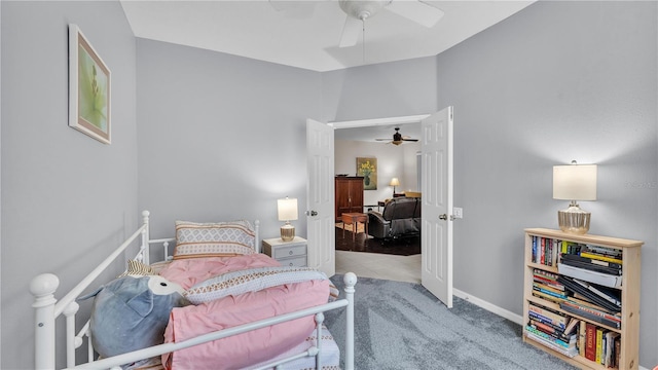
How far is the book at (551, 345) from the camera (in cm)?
212.7
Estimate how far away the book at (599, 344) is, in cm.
193.9
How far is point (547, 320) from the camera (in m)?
2.215
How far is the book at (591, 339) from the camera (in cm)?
198.5
